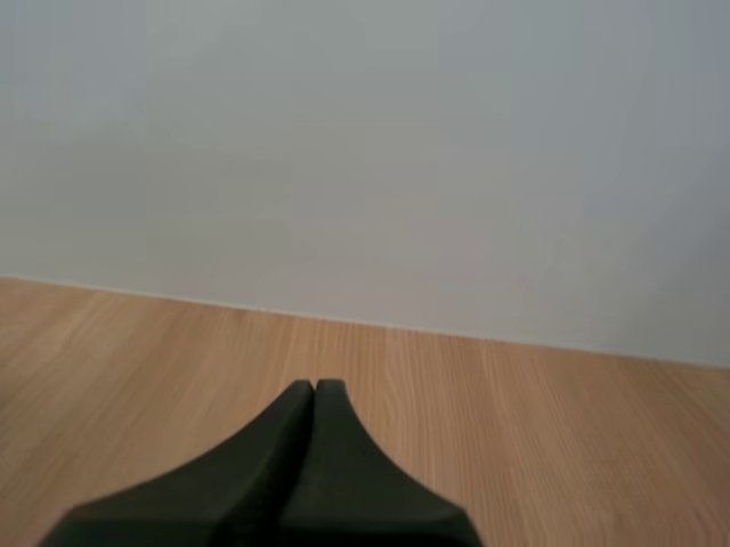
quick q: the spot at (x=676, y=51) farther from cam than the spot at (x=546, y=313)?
No

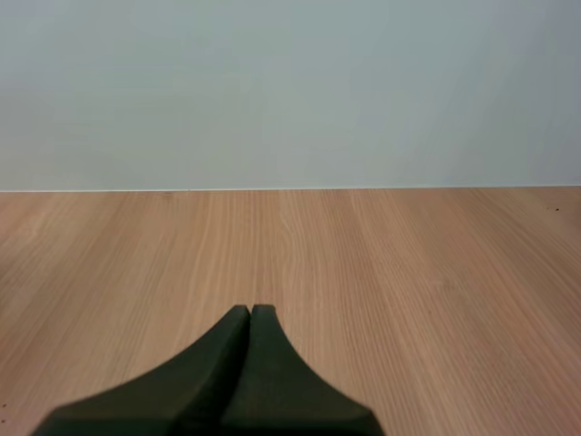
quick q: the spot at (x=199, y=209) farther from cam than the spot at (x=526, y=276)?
Yes

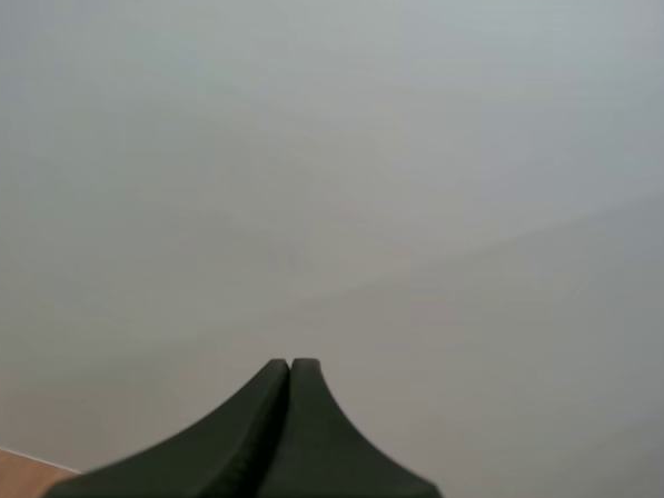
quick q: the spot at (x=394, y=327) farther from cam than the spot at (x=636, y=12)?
Yes

